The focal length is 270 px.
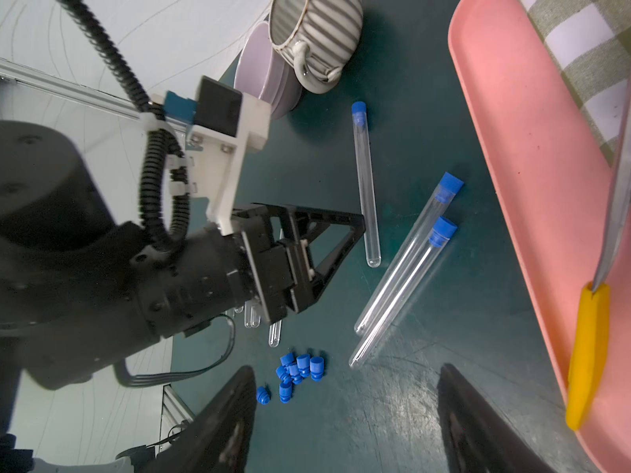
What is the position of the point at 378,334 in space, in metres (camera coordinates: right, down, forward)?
(0.061, 0.087, 0.249)

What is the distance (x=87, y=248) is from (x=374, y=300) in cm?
20.8

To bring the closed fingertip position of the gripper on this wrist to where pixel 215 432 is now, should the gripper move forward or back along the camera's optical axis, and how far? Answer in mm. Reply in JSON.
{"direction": "back", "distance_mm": 20}

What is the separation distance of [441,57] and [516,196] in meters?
0.138

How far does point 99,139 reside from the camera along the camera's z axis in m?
0.767

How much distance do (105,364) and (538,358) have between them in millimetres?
251

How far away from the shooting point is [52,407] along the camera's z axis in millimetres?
671

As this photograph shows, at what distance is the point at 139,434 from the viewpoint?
2.469 feet

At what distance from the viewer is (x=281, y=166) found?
41.4cm

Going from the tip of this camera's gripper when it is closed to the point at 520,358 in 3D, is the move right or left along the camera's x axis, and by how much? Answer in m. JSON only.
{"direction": "right", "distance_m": 0.123}

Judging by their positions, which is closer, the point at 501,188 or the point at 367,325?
the point at 501,188

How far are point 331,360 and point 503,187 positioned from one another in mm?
230

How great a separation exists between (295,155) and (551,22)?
11.65 inches

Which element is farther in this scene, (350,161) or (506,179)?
(350,161)

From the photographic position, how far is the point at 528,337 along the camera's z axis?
159 millimetres

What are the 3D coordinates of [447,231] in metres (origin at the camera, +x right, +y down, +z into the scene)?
(0.103, -0.003, 0.196)

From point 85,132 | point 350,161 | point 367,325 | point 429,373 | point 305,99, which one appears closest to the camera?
point 429,373

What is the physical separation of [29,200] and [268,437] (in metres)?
0.380

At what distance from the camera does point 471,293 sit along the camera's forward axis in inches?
7.37

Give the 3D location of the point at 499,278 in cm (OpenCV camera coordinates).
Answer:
(12.9, 2.7, 17.4)

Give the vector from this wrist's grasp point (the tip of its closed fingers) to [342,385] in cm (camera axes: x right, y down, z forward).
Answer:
(1.9, 9.6, 18.3)

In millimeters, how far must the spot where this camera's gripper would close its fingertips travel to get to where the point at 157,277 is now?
121

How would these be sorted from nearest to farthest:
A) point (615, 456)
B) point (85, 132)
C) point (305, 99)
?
1. point (615, 456)
2. point (305, 99)
3. point (85, 132)

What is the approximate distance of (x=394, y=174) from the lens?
0.251m

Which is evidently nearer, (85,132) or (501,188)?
(501,188)

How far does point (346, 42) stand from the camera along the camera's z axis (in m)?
0.278

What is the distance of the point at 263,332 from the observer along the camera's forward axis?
410mm
